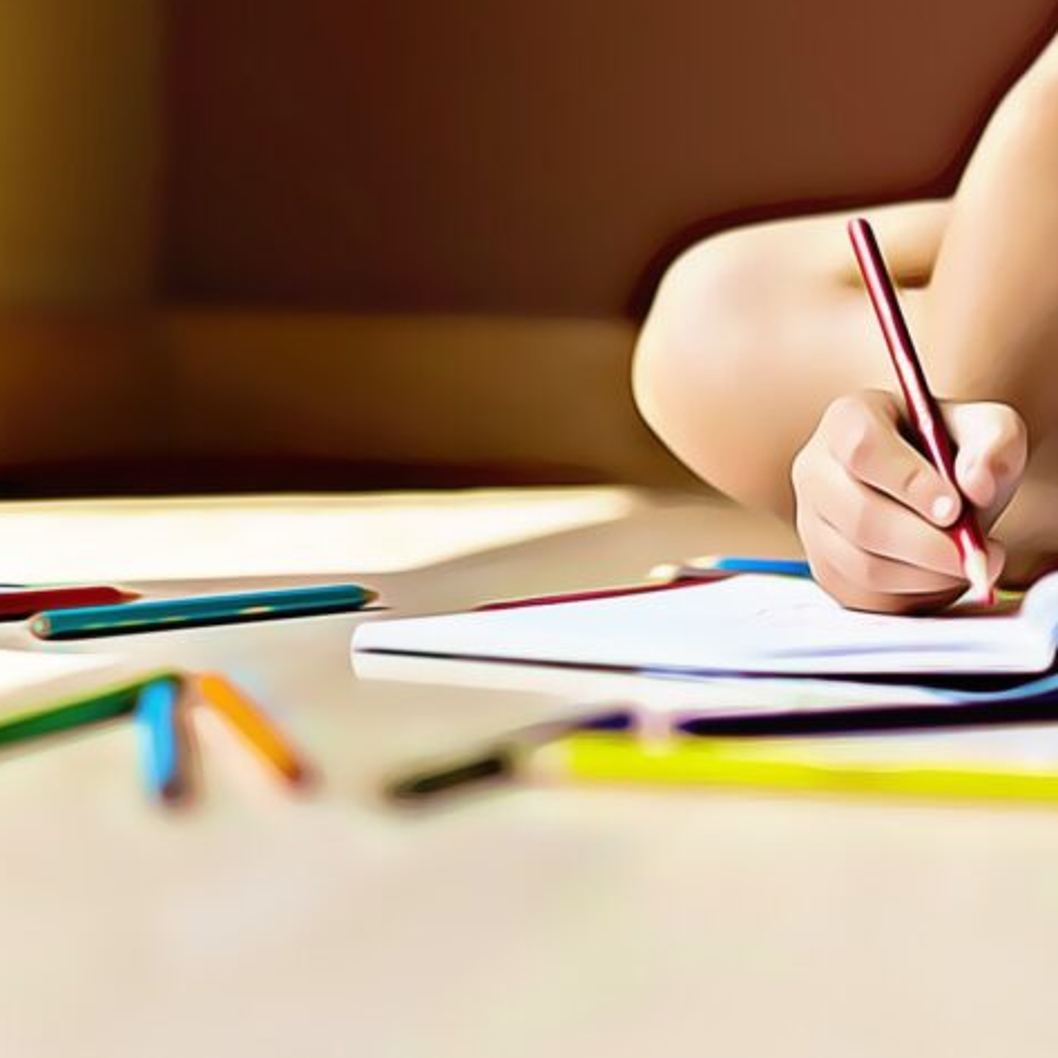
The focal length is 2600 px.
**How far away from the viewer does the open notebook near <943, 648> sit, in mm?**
Somewhere near 801 mm.

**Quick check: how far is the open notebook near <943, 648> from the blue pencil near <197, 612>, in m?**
It's about 0.270 m.

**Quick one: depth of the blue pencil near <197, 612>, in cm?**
Depth: 91.0 cm.

